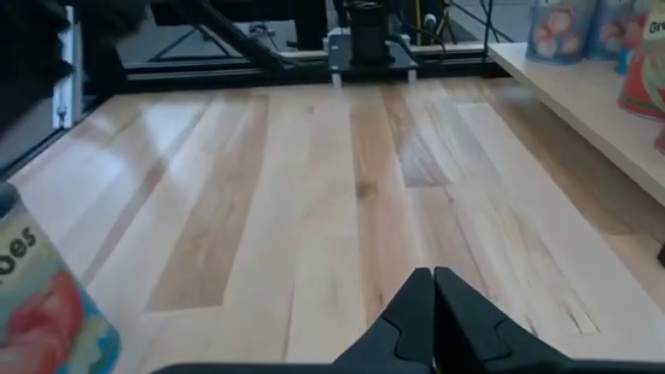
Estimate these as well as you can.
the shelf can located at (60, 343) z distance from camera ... 17.6 centimeters
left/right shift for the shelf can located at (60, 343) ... 15.9 centimeters left
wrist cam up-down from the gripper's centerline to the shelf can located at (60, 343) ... 5.8 centimeters down
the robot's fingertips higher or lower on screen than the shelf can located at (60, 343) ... higher
